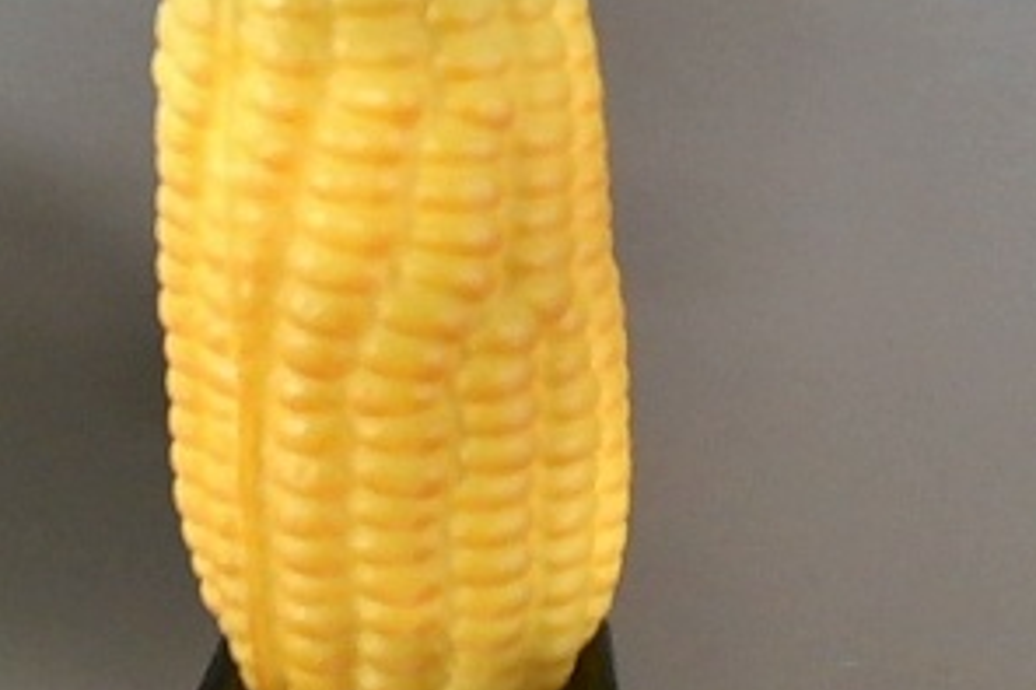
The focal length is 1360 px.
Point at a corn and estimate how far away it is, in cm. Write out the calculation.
Location: (386, 271)
Edge pixels: (158, 268), (608, 234)
Size in the image = √((608 - 158)² + (268 - 234)²) = 451 px
Actual size ≈ 4.1 cm
Distance = focal length × actual size / size in the image = 1360 × 4.1 / 451 = 12.4 cm
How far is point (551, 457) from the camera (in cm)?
12.4
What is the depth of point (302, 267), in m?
0.115
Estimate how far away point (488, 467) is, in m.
0.121
